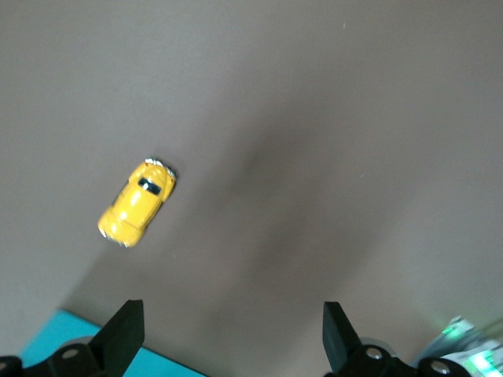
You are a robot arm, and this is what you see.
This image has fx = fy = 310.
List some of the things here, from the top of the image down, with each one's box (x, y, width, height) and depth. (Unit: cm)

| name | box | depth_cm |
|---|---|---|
| yellow toy car | [97, 158, 80, 89] | 34.2 |
| blue flat board | [20, 310, 184, 67] | 37.1 |

